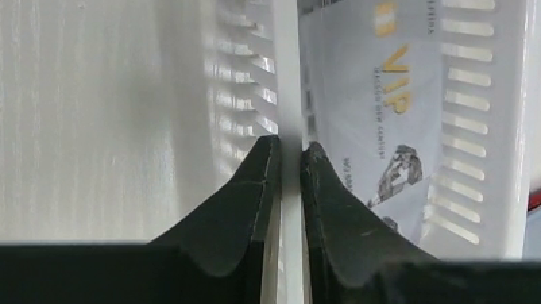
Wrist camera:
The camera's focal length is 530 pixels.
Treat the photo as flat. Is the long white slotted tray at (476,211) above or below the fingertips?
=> below
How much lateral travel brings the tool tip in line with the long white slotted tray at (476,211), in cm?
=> right 8.0 centimeters
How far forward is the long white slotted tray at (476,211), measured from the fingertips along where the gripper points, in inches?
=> 0.9 inches
